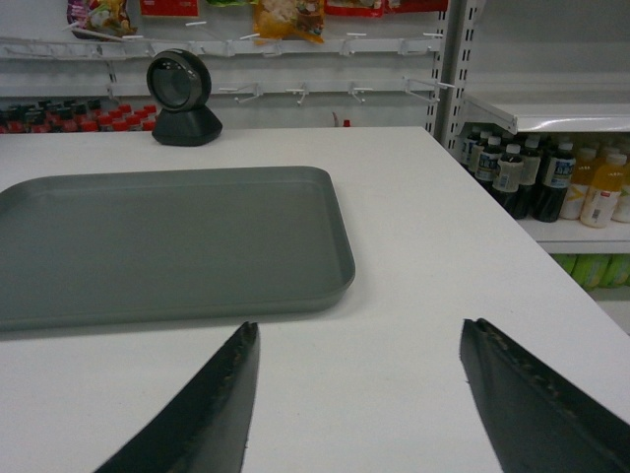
### Estimate the distance from the camera to point (612, 343).
The image puts point (612, 343) at a depth of 0.252 meters.

### Is point (364, 200) nearer the camera than point (59, 373) is?
no

### How far off is point (155, 45) from whoever took this picture?
Point (155, 45) is at a depth of 1.032 meters.

### Estimate the extra distance from the camera to point (332, 236) compared with point (283, 404).
Along the optical axis, point (332, 236) lies beyond point (283, 404) by 0.151 meters.

### Report the depth value at point (199, 326).
The distance between the lens and point (199, 326) is 0.266 meters.

### Compute the norm of the vector from point (199, 326) to point (59, 373).
The segment joining point (199, 326) and point (59, 373) has a length of 0.083 meters.

